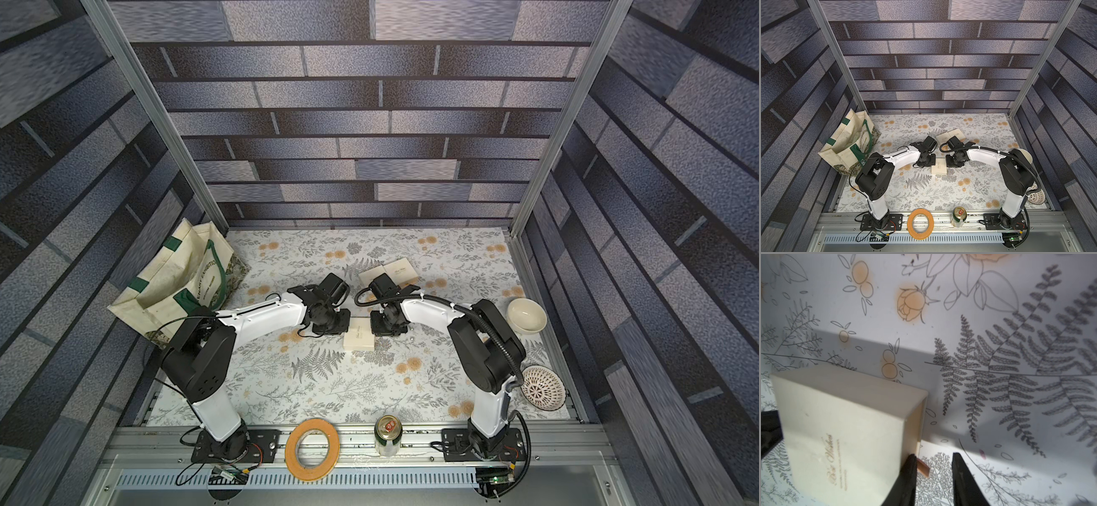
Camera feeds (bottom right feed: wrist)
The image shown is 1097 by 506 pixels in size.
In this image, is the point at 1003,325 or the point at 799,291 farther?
the point at 799,291

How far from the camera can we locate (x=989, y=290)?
75 millimetres

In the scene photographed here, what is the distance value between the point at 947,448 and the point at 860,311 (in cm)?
11.1

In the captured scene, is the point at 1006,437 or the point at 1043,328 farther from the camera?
the point at 1006,437

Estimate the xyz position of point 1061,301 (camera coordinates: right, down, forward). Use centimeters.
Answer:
(6.4, -3.6, 6.7)

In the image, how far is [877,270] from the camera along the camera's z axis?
0.292 ft

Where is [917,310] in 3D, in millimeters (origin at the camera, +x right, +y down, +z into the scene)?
(-7, -40, 88)

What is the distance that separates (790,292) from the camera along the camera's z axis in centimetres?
11.2

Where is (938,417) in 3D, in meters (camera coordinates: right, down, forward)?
(0.007, 0.026, 0.103)

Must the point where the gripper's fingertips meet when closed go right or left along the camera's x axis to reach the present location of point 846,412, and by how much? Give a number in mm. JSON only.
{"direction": "left", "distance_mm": 48}

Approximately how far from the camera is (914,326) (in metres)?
0.09

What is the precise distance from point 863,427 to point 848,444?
19 millimetres

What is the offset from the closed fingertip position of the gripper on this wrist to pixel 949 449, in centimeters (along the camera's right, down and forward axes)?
(1.2, -0.2, 1.2)

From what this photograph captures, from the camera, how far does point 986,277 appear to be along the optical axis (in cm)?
7.4

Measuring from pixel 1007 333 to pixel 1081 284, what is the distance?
3.5cm

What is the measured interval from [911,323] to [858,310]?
4.0 cm

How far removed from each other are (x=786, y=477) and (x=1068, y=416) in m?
0.31

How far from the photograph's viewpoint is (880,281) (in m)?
0.09

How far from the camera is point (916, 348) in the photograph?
0.09 m

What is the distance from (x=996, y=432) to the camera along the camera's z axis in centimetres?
9.3

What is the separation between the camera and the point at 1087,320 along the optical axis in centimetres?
6.6

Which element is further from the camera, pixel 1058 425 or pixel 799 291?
pixel 799 291

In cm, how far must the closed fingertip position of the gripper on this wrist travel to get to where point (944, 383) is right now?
4.9

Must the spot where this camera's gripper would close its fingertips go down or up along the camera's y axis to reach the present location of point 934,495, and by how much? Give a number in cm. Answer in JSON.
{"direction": "down", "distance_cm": 4.4}
